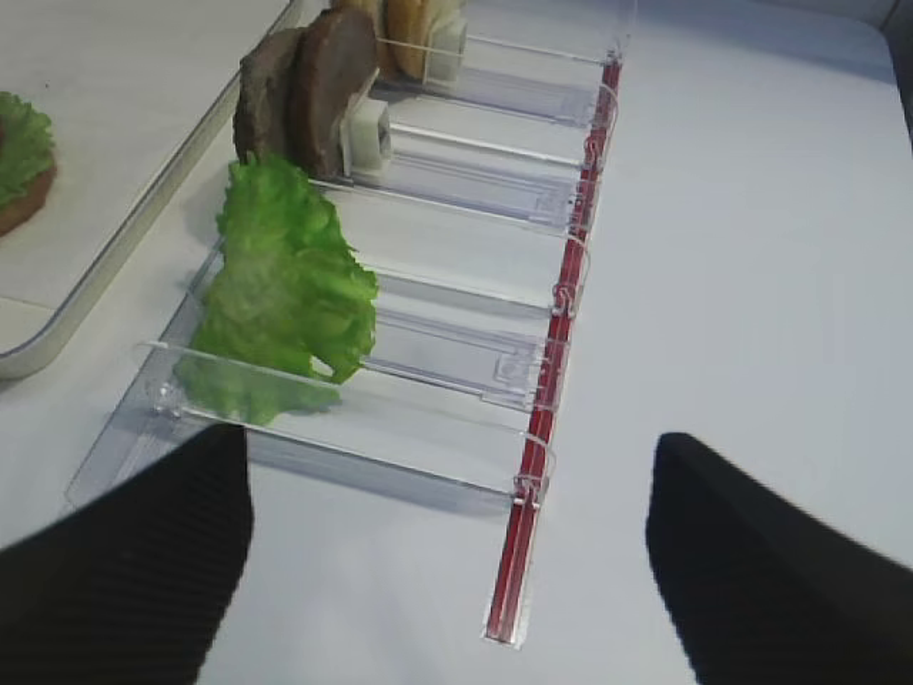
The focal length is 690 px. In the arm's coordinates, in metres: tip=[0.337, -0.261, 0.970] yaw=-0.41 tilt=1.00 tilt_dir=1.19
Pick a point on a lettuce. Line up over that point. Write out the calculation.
Lettuce: at (290, 298)
Spot straight below the gripper: (470, 658)
Offset right in the picture ≈ -0.074 m
Offset up in the picture ≈ 0.124 m
Picture right, in the arm's axes = (cos(yaw), sin(yaw)) = (cos(-0.41), sin(-0.41)) = (0.917, -0.399)
Picture up, in the arm's axes = (-sin(yaw), cos(yaw)) = (0.399, 0.917)
Move = offset right * picture right + offset up * picture up = -0.074 * (0.917, -0.399) + 0.124 * (0.399, 0.917) = (-0.018, 0.143) m
New position = tip + move = (0.337, -0.261) + (-0.018, 0.143) = (0.319, -0.118) m
Distance to move = sqrt((-0.018)^2 + 0.143^2) = 0.144 m
Already lined up (within 0.02 m)? 0.144 >= 0.02, so no
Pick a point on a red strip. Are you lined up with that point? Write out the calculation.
Red strip: at (524, 513)
Spot straight below the gripper: (470, 658)
Offset right in the picture ≈ 0.023 m
Offset up in the picture ≈ 0.056 m
Picture right, in the arm's axes = (cos(yaw), sin(yaw)) = (cos(-0.41), sin(-0.41)) = (0.917, -0.399)
Picture up, in the arm's axes = (-sin(yaw), cos(yaw)) = (0.399, 0.917)
Move = offset right * picture right + offset up * picture up = 0.023 * (0.917, -0.399) + 0.056 * (0.399, 0.917) = (0.043, 0.042) m
New position = tip + move = (0.337, -0.261) + (0.043, 0.042) = (0.380, -0.219) m
Distance to move = sqrt(0.043^2 + 0.042^2) = 0.060 m
Lined up (within 0.02 m)? 0.060 >= 0.02, so no
